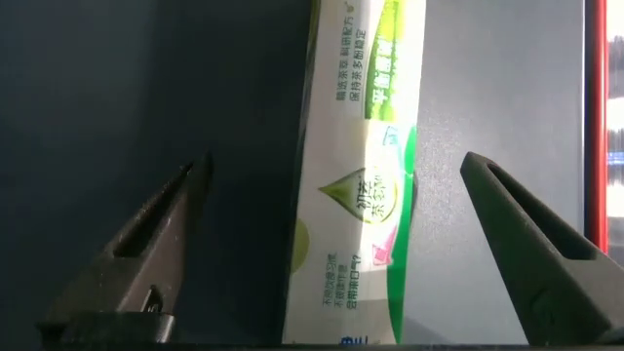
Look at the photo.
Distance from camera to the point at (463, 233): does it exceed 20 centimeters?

no

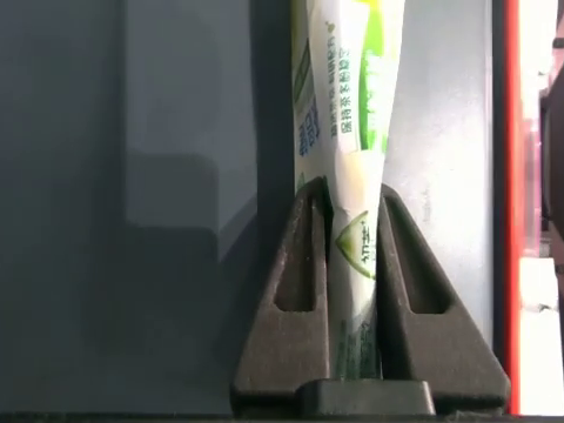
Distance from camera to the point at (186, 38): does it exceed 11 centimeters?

yes

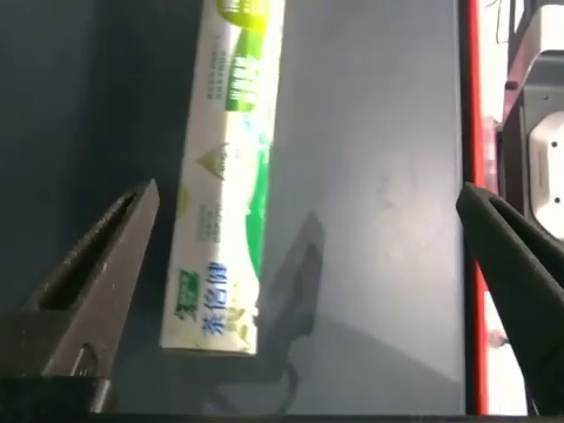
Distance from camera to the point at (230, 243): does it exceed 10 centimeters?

yes

